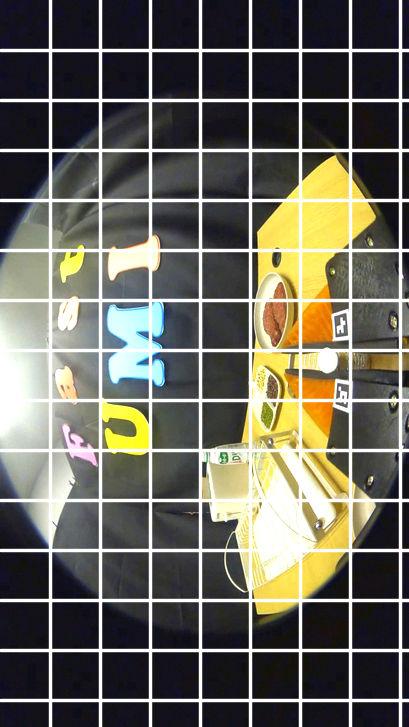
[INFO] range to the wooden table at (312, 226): 21.5 cm
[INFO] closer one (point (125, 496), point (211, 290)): point (211, 290)
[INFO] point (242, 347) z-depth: 68.8 cm
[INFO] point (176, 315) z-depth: 65.8 cm
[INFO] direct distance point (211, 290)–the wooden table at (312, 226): 47.9 cm
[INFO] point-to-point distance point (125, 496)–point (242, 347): 112.4 cm
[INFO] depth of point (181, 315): 65.9 cm
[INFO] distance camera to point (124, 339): 65.6 cm
